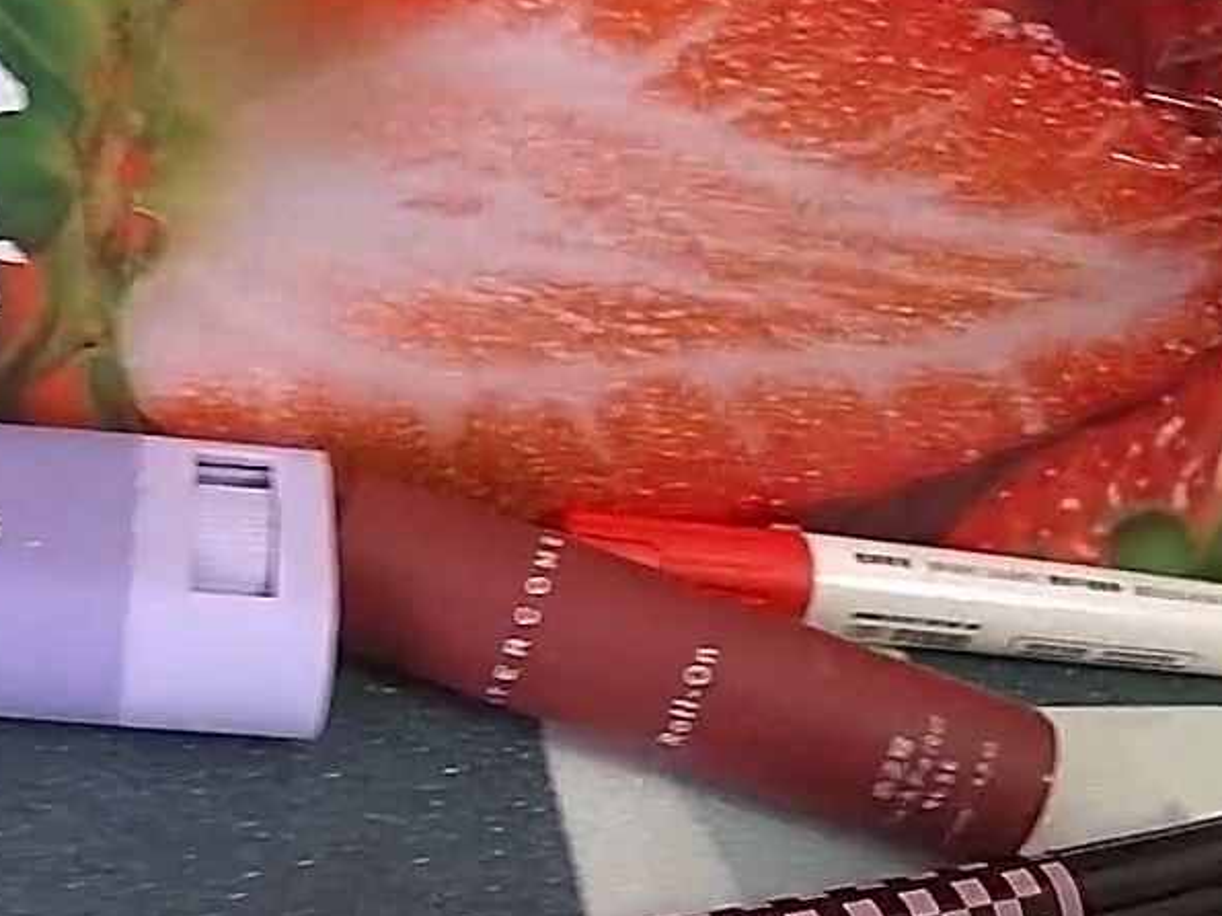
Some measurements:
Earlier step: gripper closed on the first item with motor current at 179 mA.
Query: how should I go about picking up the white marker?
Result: Move the tube off it first, then grip the white barrel.
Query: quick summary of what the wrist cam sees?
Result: A maroon roll-on tube lies across a red-capped white marker, with a lilac object at left, a dark checkered item at the bottom, and a large strawberry picture behind them.
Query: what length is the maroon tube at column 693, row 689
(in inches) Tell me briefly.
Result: Around 3.9 inches, longest side.
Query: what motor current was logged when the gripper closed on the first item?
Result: 179 mA
